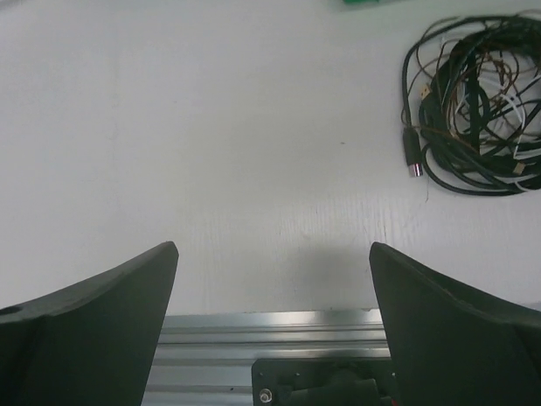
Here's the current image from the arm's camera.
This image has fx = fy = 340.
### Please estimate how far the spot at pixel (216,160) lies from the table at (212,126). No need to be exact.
Between the spot at pixel (216,160) and the table at (212,126), the distance is 2 inches.

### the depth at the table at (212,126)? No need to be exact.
Seen from the camera, the table at (212,126) lies at a depth of 17 inches.

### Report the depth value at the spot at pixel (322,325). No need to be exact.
Measured from the camera, the spot at pixel (322,325) is 15 inches away.

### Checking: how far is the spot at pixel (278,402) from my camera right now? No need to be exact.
The estimated depth of the spot at pixel (278,402) from the camera is 14 inches.

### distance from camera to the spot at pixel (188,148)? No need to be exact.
From where the picture was taken, the spot at pixel (188,148) is about 17 inches away.

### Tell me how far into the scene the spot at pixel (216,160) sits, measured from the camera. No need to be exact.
The distance from the camera to the spot at pixel (216,160) is 17 inches.

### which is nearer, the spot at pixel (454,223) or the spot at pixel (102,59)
The spot at pixel (454,223) and the spot at pixel (102,59) differ in depth, and the closer of them is the spot at pixel (454,223).

